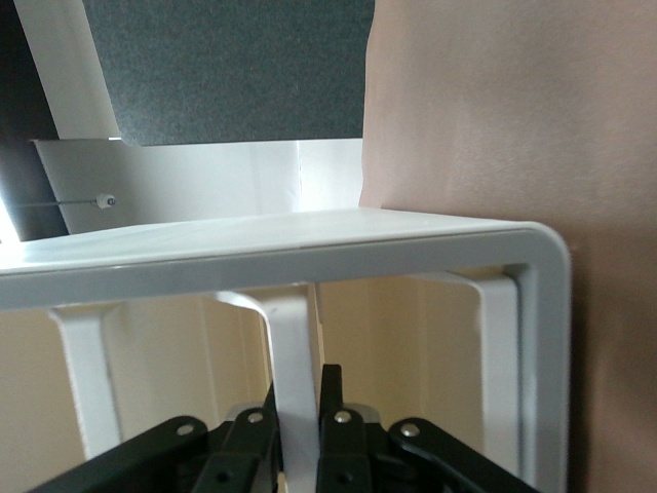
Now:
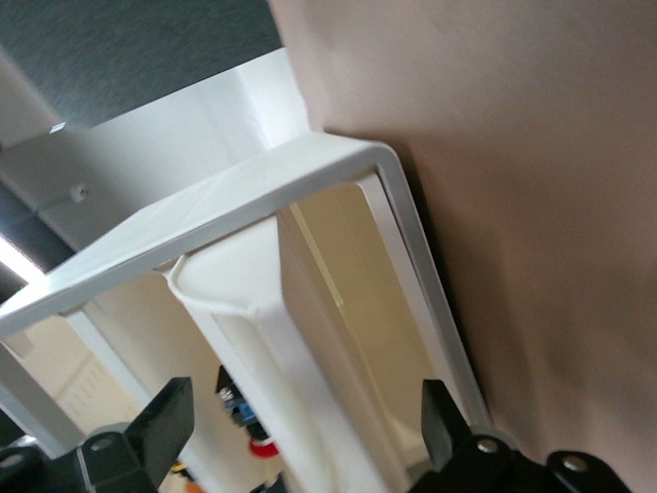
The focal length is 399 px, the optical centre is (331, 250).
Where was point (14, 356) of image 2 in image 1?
out of view
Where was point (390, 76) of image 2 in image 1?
[610, 115]
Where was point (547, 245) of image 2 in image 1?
out of view
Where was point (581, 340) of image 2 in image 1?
out of view
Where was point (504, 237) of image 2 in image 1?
out of view
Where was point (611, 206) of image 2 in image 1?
out of view
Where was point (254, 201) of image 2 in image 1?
[284, 248]
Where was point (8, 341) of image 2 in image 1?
out of view
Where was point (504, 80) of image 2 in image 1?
out of view
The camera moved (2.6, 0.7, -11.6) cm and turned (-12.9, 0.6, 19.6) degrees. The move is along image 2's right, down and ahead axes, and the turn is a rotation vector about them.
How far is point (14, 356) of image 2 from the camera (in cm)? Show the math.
Match in image 1: out of view, so can't triangulate
Depth ~ 26.0 cm
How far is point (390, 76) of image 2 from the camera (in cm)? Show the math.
Match in image 1: (610, 115)
Lens distortion: small
Without the rotation = (610, 115) rotated by (12.9, -0.6, -19.6) degrees = (557, -95)
Disparity in y = -95 - 76 = -171 px
Pixels from centre = -95 - 250 = -345 px
Depth = (focal length * move down - pixels from centre * move ahead) / disparity = (399 * 0.7 - (-345) * (-11.6)) / (-171) = (279.3 - 4002) / (-171) = -3722.7 / (-171) = 21.8 cm
